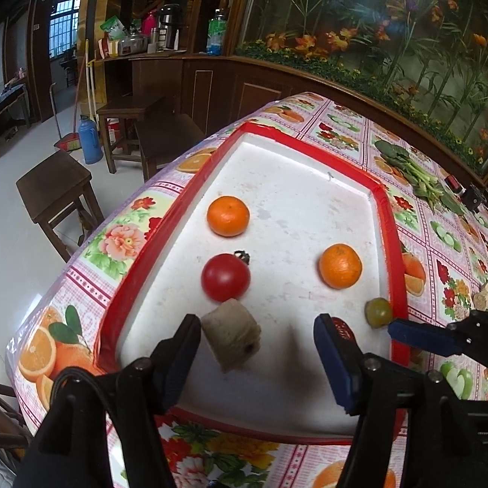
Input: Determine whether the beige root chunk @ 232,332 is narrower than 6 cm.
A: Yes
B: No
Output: A
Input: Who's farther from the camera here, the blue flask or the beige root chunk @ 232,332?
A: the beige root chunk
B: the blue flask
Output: B
